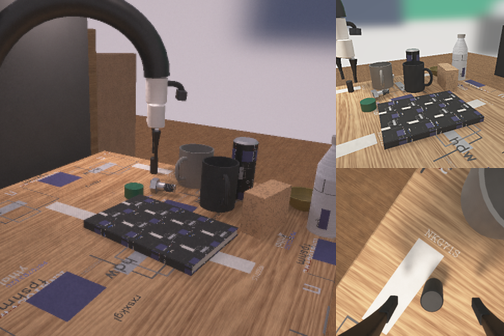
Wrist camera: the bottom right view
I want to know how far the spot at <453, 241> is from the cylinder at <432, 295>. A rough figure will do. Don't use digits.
Six centimetres.
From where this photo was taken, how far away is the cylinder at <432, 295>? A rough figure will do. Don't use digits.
Fifteen centimetres.
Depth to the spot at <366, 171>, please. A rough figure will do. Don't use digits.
One hundred six centimetres.
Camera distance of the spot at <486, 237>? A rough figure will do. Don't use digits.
Eighteen centimetres.
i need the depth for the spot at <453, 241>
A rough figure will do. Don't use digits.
Nineteen centimetres.
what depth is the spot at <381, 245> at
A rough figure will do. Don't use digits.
Twenty centimetres.
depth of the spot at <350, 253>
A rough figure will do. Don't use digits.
One hundred twelve centimetres.
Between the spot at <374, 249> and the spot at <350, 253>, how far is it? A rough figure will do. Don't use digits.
One hundred centimetres.
